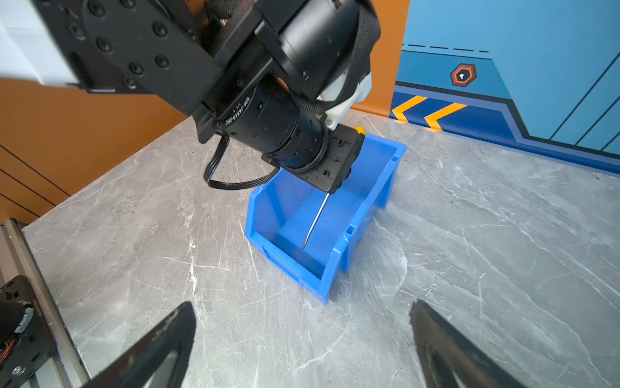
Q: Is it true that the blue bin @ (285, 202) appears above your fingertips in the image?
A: Yes.
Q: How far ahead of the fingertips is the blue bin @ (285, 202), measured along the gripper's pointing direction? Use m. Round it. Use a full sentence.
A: Measured along the approach axis, the fingertips are short of the blue bin @ (285, 202) by 0.27 m.
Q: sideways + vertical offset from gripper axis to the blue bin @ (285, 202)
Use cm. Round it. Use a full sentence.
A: The sideways and vertical offset from the gripper's axis to the blue bin @ (285, 202) is 3 cm to the left and 11 cm down.
